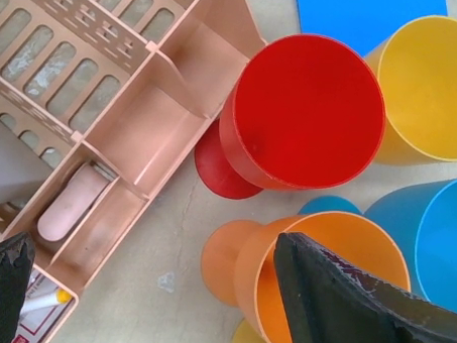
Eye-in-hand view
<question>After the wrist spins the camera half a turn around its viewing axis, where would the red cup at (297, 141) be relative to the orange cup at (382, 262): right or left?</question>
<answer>Right</answer>
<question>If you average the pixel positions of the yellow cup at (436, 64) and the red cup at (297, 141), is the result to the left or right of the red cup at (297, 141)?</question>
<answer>Right</answer>
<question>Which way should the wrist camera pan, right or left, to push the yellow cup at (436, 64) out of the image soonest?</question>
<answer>Left</answer>
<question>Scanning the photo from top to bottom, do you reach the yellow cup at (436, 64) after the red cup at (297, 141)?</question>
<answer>No</answer>
